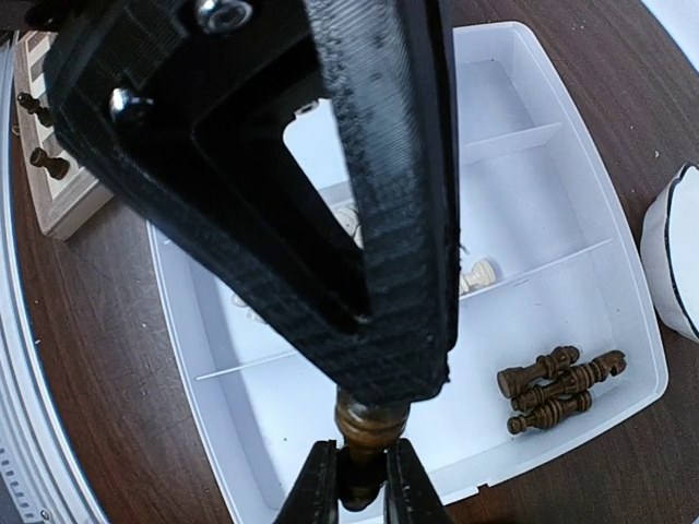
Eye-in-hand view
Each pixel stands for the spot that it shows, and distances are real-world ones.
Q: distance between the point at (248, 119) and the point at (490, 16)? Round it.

The point at (248, 119) and the point at (490, 16) are 29 cm apart.

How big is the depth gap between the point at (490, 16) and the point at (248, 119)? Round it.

The depth gap between the point at (248, 119) and the farther point at (490, 16) is 19 cm.

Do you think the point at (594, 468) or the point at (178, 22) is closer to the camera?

Of the point at (594, 468) and the point at (178, 22), the shallower in depth is the point at (178, 22).

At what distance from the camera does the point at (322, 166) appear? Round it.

The range from the camera to the point at (322, 166) is 23 cm.

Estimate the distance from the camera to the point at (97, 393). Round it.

The z-distance from the camera to the point at (97, 393) is 22 cm.

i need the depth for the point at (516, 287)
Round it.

The point at (516, 287) has a depth from the camera of 22 cm.

